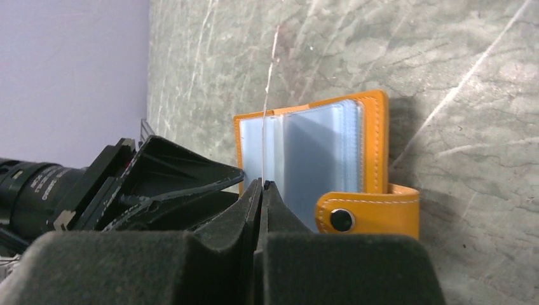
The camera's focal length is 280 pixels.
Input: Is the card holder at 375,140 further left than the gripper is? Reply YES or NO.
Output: NO.
